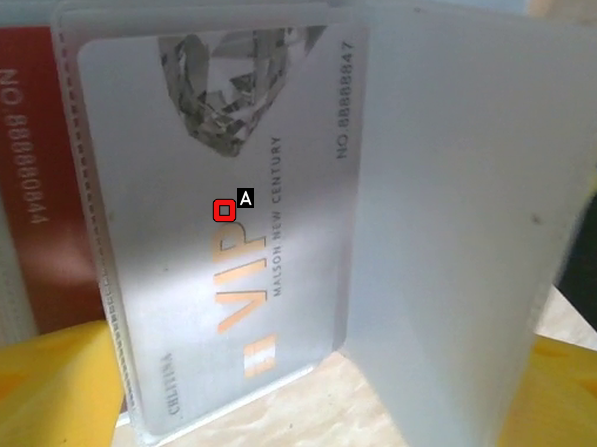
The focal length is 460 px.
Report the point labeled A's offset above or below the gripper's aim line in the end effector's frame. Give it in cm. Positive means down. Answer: -2.3
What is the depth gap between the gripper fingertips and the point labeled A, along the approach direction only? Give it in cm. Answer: 1.5
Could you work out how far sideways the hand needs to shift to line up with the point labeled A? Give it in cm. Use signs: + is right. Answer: -1.6
